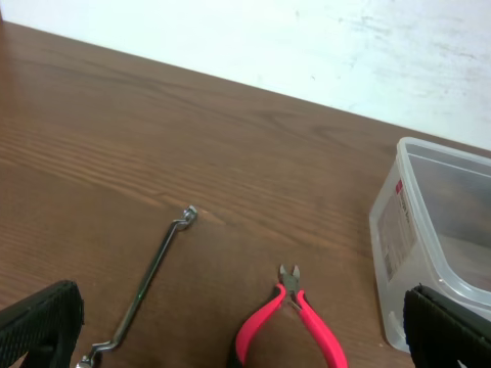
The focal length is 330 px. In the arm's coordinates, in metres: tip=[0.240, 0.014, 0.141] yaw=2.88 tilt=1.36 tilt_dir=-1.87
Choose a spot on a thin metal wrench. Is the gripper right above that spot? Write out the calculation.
Thin metal wrench: at (179, 224)
Spot straight below the gripper: below the picture
Error right in the picture: about -0.033 m
Error up in the picture: about 0.168 m
Picture right, in the arm's axes = (cos(yaw), sin(yaw)) = (cos(2.88), sin(2.88)) = (-0.966, 0.259)
Picture up, in the arm's axes = (-sin(yaw), cos(yaw)) = (-0.259, -0.966)
Move = error right * picture right + error up * picture up = -0.033 * (-0.966, 0.259) + 0.168 * (-0.259, -0.966) = (-0.012, -0.171) m
Goal = tip + move = (0.240, 0.014) + (-0.012, -0.171) = (0.228, -0.157) m
Distance to move = sqrt((-0.012)^2 + (-0.171)^2) = 0.171 m
Lined up (within 0.02 m)? 0.171 >= 0.02, so no
